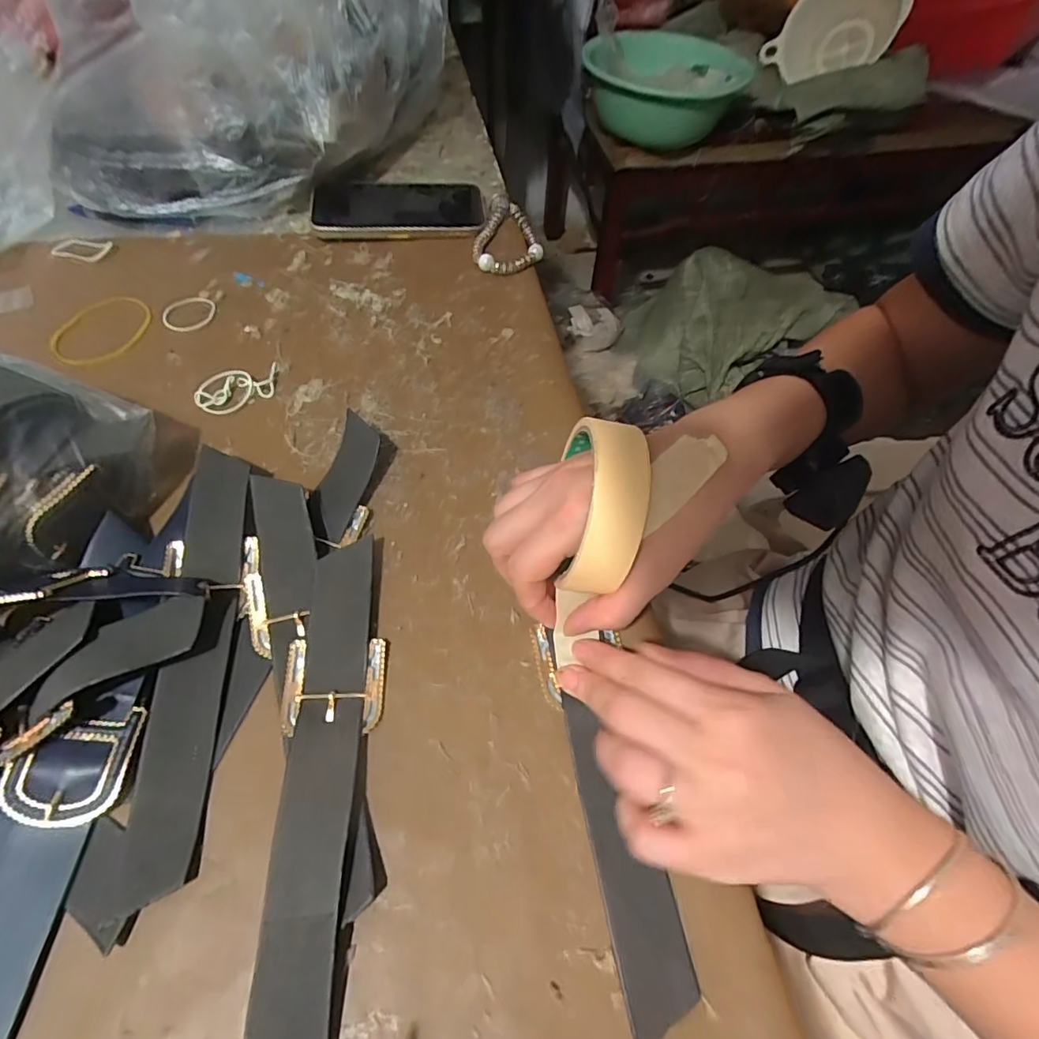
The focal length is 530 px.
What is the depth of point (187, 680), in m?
0.267
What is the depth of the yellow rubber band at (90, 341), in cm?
40.3
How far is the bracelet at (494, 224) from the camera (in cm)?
48.3
